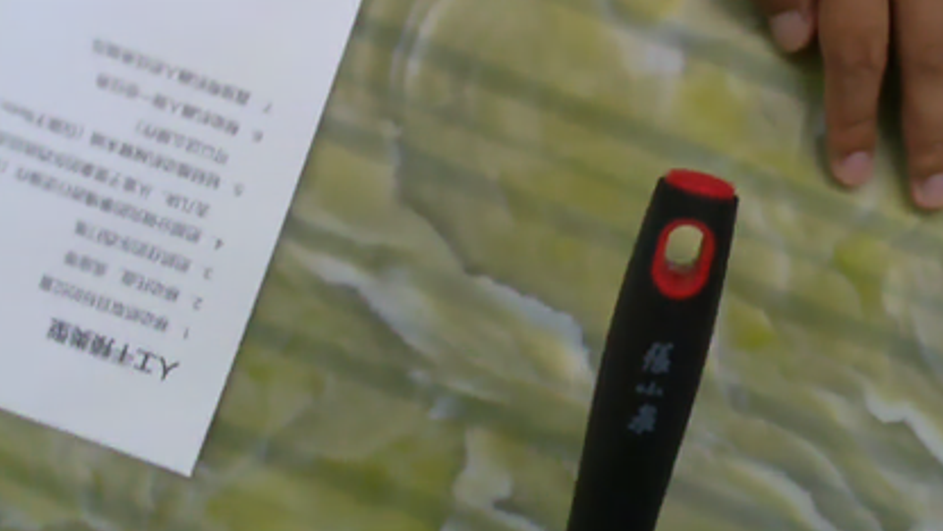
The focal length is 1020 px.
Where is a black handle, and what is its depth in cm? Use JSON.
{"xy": [660, 327], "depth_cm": 24.4}
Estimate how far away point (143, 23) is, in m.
0.387
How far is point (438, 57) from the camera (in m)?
0.388
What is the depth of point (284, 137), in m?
0.387
